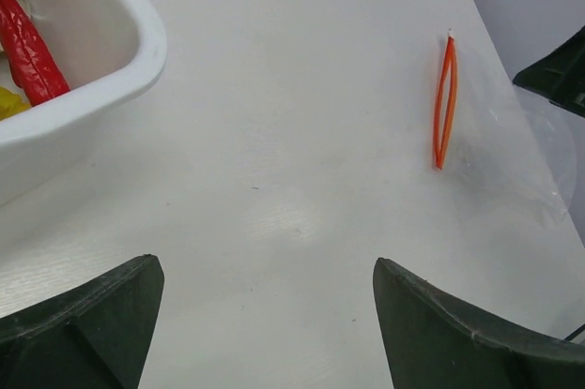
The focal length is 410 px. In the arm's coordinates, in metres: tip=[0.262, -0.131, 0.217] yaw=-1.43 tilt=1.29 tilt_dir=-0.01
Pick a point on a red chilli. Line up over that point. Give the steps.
Red chilli: at (37, 74)
Spot straight below the gripper: (148, 323)
Gap right in the image ≈ -0.110 m
Gap up in the image ≈ 0.165 m
Image right, in the arm's axes = (cos(yaw), sin(yaw)) = (cos(-1.43), sin(-1.43)) = (0.140, -0.990)
Image up, in the arm's axes = (-sin(yaw), cos(yaw)) = (0.990, 0.140)
Move = gap right × image right + gap up × image up = -0.110 × (0.140, -0.990) + 0.165 × (0.990, 0.140) = (0.148, 0.132) m
Goal = tip + move = (0.262, -0.131) + (0.148, 0.132) = (0.410, 0.001) m
Distance to move = √(0.148² + 0.132²) = 0.198 m
Lined up to begin with (within 0.02 m)? 0.198 ≥ 0.02, so no
